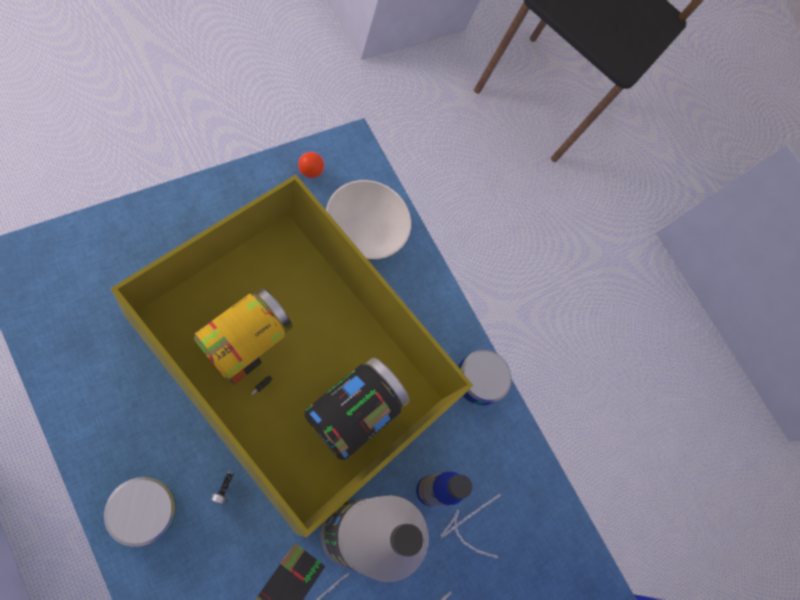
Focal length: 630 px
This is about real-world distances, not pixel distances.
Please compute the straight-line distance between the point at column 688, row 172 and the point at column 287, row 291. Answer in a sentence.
The real-world distance between the point at column 688, row 172 and the point at column 287, row 291 is approximately 2028 mm.
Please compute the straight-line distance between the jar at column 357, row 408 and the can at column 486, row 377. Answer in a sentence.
The real-world distance between the jar at column 357, row 408 and the can at column 486, row 377 is approximately 265 mm.
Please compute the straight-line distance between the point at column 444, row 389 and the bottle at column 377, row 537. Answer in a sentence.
The real-world distance between the point at column 444, row 389 and the bottle at column 377, row 537 is approximately 347 mm.
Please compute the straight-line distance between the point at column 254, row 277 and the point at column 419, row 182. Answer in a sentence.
The real-world distance between the point at column 254, row 277 and the point at column 419, row 182 is approximately 1247 mm.
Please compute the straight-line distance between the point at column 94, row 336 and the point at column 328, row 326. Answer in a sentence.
The real-world distance between the point at column 94, row 336 and the point at column 328, row 326 is approximately 335 mm.
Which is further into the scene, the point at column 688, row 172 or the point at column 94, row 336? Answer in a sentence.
Between the point at column 688, row 172 and the point at column 94, row 336, the object deeper in the scene is the point at column 688, row 172.
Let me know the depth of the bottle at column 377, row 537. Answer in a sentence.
From the viewpoint of this photo, the bottle at column 377, row 537 is 642 mm away.
